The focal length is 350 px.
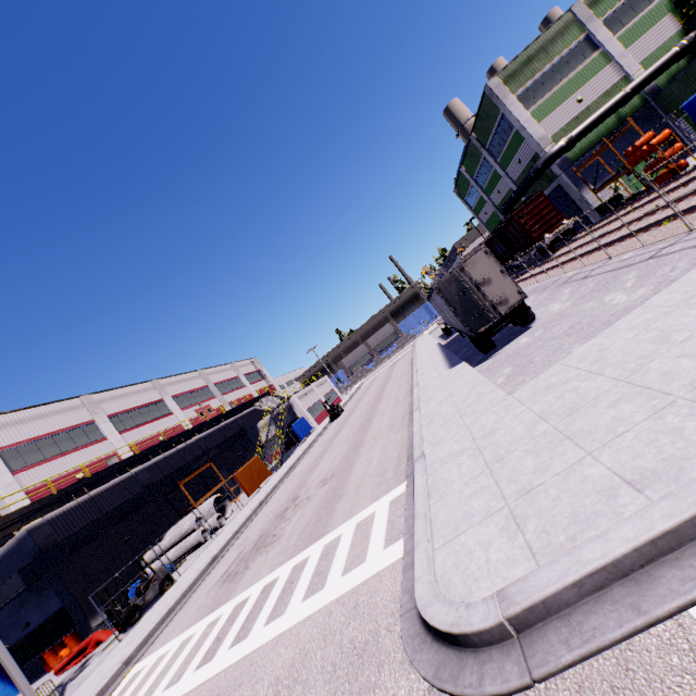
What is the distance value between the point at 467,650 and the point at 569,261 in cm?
2080

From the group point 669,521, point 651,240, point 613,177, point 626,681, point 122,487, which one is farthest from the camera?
point 122,487

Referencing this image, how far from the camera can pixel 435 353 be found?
25.2 metres

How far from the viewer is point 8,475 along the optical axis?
21.3 meters

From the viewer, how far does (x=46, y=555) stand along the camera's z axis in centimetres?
1983

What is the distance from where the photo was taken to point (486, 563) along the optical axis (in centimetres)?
409

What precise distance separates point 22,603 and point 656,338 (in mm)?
33095

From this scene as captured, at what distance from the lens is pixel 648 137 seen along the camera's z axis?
21.1 meters

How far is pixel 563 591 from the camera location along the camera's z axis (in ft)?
10.5

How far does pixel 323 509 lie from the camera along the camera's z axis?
11.5 metres

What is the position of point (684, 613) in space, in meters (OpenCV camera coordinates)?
(2.57, 2.03, 2.66)

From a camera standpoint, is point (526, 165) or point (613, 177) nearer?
point (613, 177)

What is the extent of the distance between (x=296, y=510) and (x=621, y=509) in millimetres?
12498

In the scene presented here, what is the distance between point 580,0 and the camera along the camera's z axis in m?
27.9

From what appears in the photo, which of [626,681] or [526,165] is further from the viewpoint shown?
[526,165]

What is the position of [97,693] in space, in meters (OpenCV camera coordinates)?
(-7.20, 9.92, 10.00)

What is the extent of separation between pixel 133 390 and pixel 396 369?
27.4 m

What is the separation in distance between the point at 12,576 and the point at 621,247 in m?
34.3

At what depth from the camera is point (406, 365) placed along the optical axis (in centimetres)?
3572

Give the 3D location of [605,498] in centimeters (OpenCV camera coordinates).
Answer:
(277, 162, 374)

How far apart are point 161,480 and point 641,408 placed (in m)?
32.0

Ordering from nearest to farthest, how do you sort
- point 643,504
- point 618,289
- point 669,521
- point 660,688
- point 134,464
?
point 660,688, point 669,521, point 643,504, point 618,289, point 134,464

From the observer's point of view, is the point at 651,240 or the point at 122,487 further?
the point at 122,487
